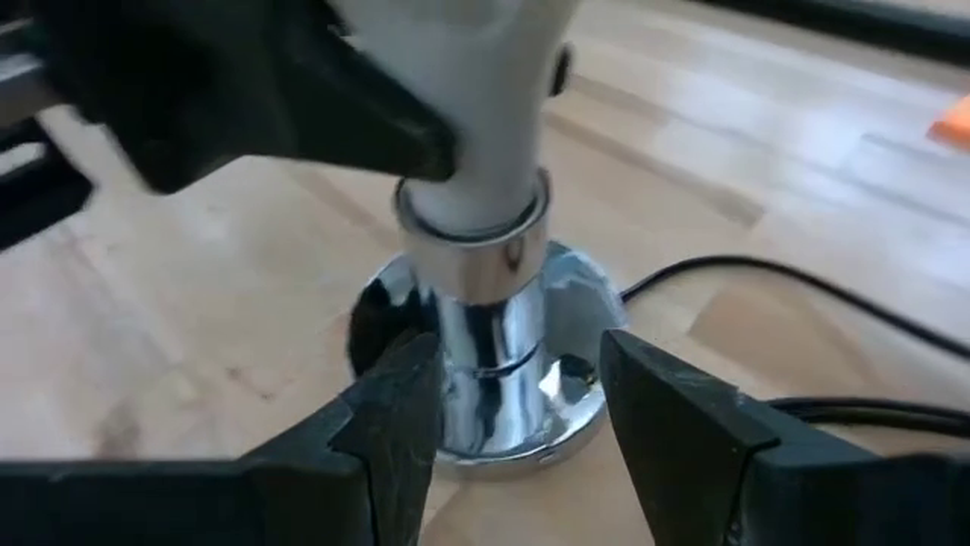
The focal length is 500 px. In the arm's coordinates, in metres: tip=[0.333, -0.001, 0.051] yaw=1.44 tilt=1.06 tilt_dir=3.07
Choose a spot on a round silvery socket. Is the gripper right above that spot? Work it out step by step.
Round silvery socket: at (484, 357)
Spot straight below the gripper: (538, 449)
Error right in the image ≈ -0.015 m
Error up in the image ≈ 0.018 m
Image right, in the arm's axes = (cos(yaw), sin(yaw)) = (cos(1.44), sin(1.44)) = (0.130, 0.991)
Image up, in the arm's axes = (-sin(yaw), cos(yaw)) = (-0.991, 0.130)
Move = error right * image right + error up * image up = -0.015 * (0.130, 0.991) + 0.018 * (-0.991, 0.130) = (-0.020, -0.013) m
New position = tip + move = (0.333, -0.001) + (-0.020, -0.013) = (0.313, -0.014) m
Length of the move = sqrt((-0.020)^2 + (-0.013)^2) = 0.024 m
Lined up (within 0.02 m)? 0.024 >= 0.02, so no
